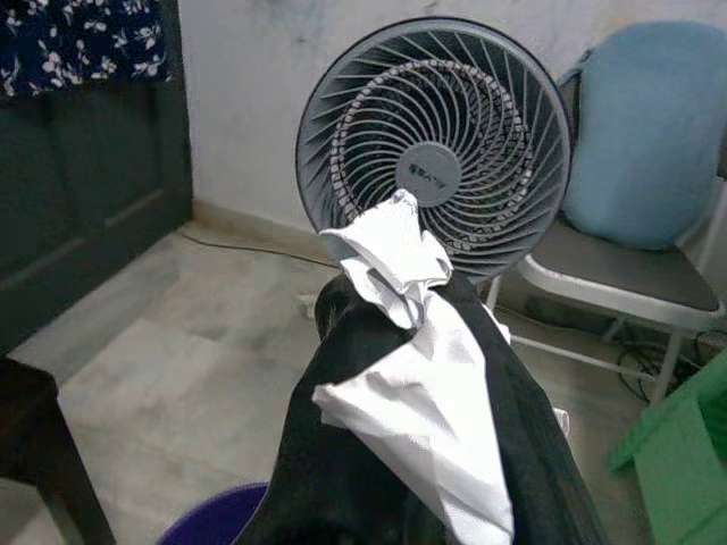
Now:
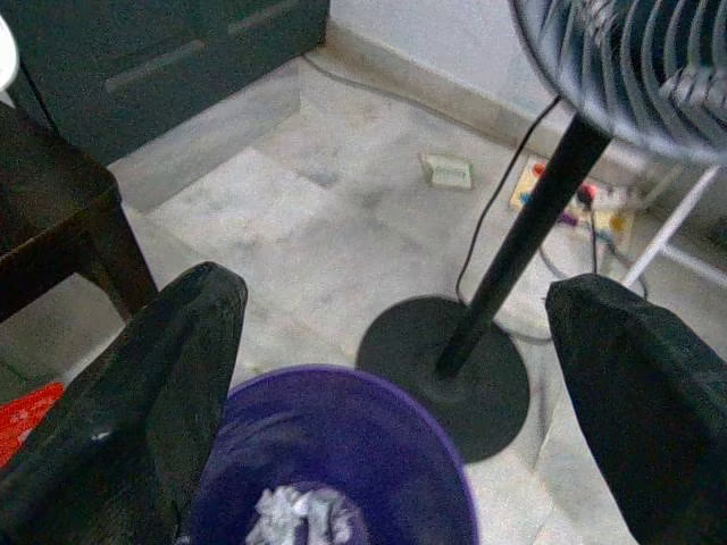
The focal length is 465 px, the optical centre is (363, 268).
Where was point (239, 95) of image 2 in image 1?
[120, 275]
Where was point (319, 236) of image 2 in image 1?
[218, 385]
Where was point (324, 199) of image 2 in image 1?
[216, 351]
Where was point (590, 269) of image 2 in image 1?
hidden
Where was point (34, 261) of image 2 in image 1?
out of view
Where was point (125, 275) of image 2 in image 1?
[59, 456]
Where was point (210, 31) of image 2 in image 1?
[90, 228]
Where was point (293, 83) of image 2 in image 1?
[170, 256]
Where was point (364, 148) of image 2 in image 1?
[243, 299]
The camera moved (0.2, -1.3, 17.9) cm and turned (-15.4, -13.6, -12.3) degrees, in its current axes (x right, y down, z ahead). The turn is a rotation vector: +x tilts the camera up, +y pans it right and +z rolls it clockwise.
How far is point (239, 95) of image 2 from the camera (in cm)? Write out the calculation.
Match in image 1: (120, 275)
Lens distortion: small
Without the rotation = (120, 275) rotated by (15.4, 13.6, 12.3) degrees = (256, 114)
Shift in y = 114 - 95 = 19 px
Pixels from centre = 114 - 268 = -154 px
Depth = (focal length · move down - pixels from centre · move ahead) / shift = (465 · (-1.3) - (-154) · 17.9) / 19 = (-604.5 - (-2756.6)) / 19 = 2152.1 / 19 = 113.3 cm
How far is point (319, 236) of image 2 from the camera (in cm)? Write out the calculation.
Match in image 1: (218, 385)
Lens distortion: small
Without the rotation = (218, 385) rotated by (15.4, 13.6, 12.3) degrees = (328, 236)
Shift in x = 328 - 319 = 9 px, too small to triangulate
Depth ≈ 91.3 cm
